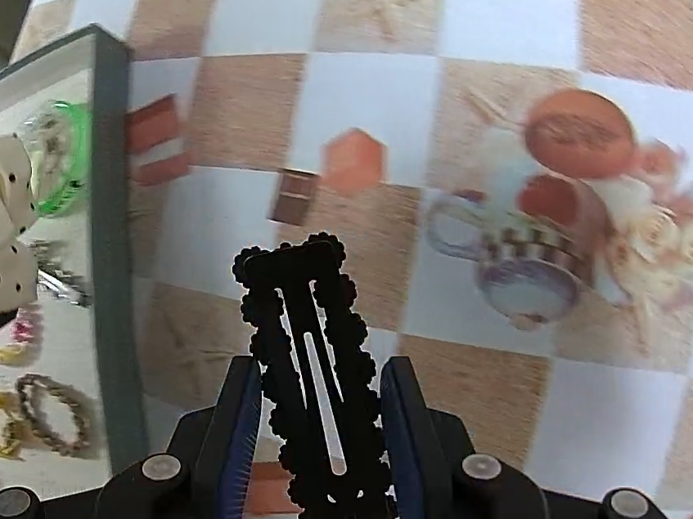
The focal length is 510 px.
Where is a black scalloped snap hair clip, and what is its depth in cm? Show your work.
Location: (301, 284)
Endpoints: (269, 399), (374, 373)
Span in the image = sqrt((374 - 269)**2 + (399 - 373)**2) = 108 px
Actual span ~ 2.7 cm
Distance = focal length * actual span / span in the image = 510 * 2.7 / 108 = 12.8 cm
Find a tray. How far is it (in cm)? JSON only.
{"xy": [69, 67], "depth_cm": 29.3}
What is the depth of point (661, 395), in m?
0.173
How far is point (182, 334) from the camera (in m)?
0.252
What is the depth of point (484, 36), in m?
0.216
